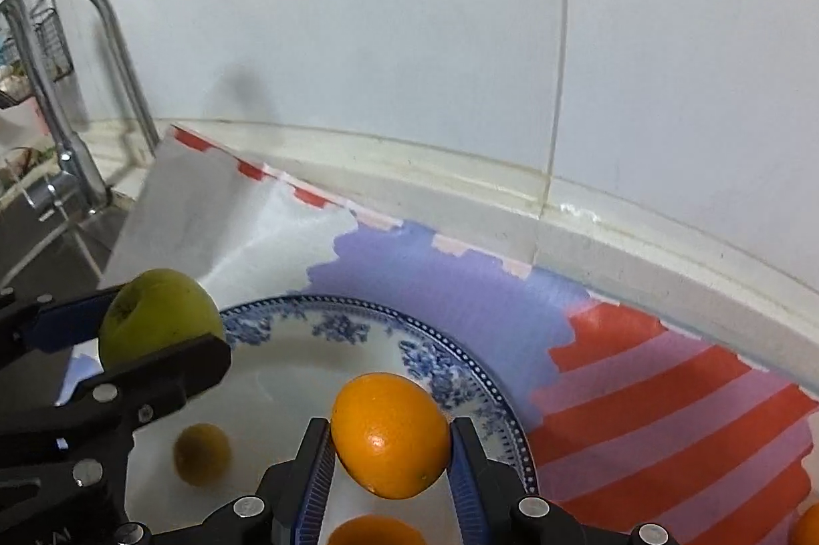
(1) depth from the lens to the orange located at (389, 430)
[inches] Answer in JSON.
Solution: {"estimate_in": 4.1}
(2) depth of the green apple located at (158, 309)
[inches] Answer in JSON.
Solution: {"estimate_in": 4.8}
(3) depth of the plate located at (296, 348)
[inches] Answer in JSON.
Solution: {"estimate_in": 8.1}
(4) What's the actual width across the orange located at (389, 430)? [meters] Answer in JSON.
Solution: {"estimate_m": 0.030}
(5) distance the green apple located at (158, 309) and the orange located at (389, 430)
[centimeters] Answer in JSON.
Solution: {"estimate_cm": 8.6}
